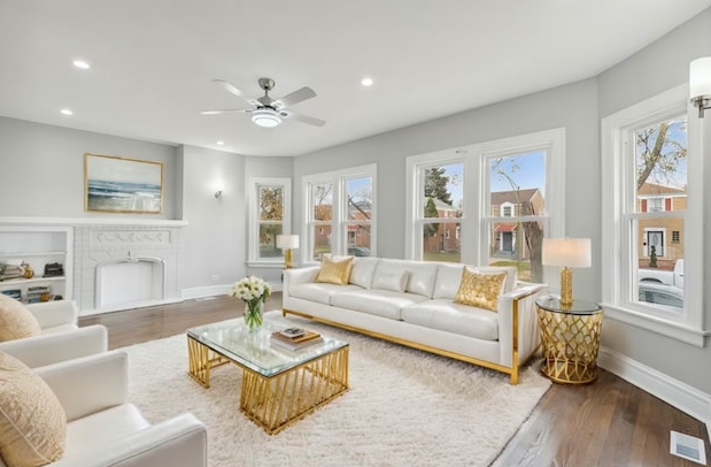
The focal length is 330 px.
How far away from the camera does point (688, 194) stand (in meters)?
2.38

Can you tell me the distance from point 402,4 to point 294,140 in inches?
143

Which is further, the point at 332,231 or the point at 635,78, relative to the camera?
the point at 332,231

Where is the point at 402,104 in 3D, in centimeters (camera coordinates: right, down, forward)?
(57, -156, 398)

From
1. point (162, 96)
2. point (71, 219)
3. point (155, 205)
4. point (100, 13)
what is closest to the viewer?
point (100, 13)

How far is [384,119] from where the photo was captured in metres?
4.52

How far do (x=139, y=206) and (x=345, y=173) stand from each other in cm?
352

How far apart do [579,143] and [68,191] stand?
6.72m

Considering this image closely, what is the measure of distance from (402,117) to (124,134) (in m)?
4.31

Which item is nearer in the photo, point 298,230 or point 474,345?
point 474,345

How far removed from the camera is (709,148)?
7.35ft

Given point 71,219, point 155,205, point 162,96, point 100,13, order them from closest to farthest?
1. point 100,13
2. point 162,96
3. point 71,219
4. point 155,205

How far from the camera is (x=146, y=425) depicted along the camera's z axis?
1.48 metres

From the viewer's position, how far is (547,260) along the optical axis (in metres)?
2.92

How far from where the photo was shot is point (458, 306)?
10.9 ft

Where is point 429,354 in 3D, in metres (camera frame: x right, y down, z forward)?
(0.74, 1.21, 3.33)

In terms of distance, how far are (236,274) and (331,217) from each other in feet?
7.26

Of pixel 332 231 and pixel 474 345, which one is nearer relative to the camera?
pixel 474 345

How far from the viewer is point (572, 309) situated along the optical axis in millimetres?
2778

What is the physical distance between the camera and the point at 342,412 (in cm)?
229

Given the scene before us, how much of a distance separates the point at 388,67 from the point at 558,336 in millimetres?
2803

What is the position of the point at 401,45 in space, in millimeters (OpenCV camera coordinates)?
(377, -1539, 2704)

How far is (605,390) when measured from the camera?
261cm
